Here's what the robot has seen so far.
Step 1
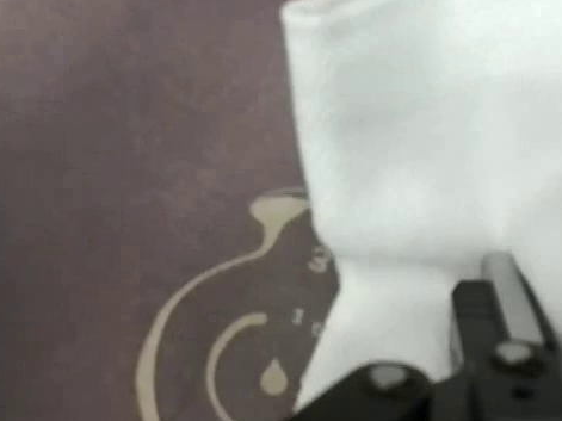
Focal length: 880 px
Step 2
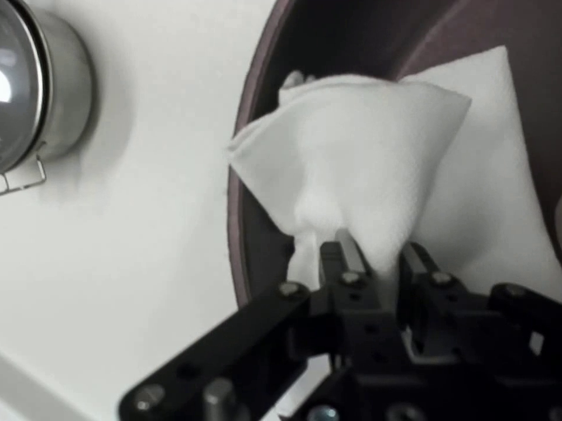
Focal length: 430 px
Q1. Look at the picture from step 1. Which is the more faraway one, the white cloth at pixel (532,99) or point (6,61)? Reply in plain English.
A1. Point (6,61) sits farther back.

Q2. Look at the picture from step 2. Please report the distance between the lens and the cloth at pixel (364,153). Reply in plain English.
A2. Its depth is about 5.8in.

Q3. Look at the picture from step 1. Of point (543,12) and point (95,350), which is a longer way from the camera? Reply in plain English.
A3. I think point (95,350).

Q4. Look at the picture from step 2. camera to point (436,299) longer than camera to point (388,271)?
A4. No.

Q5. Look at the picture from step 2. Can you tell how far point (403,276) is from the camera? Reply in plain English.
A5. Maybe 5.5in.

